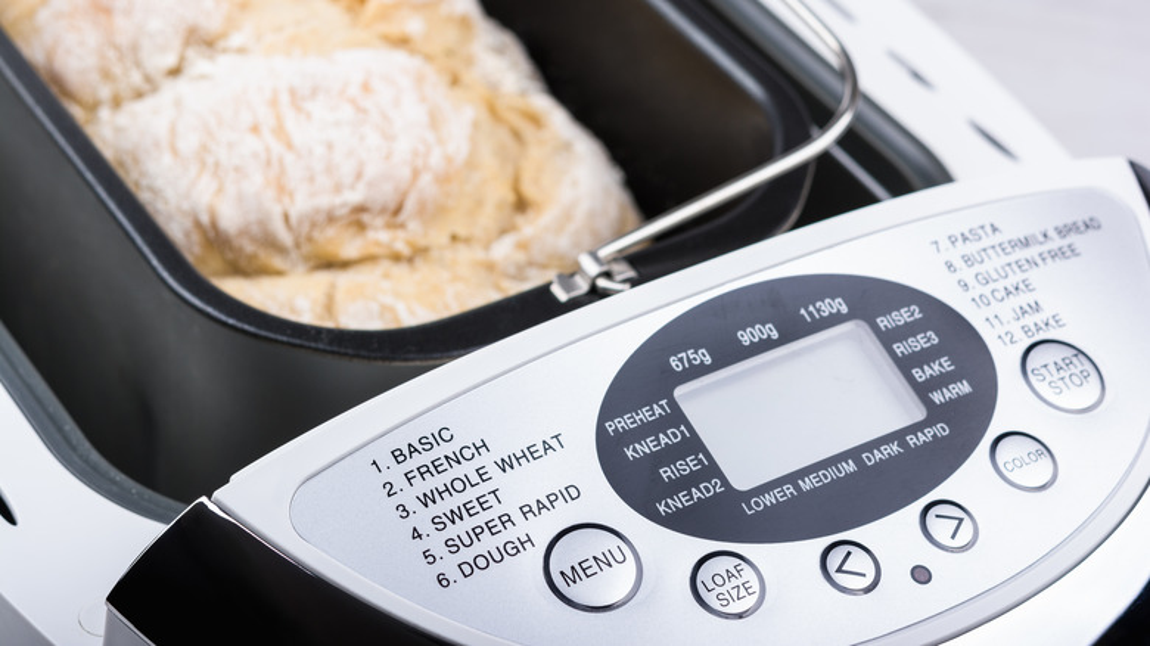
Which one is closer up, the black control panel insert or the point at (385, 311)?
the black control panel insert
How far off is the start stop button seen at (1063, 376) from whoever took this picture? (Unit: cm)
about 35.3 cm
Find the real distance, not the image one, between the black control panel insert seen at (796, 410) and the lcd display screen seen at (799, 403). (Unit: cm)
about 0.2 cm
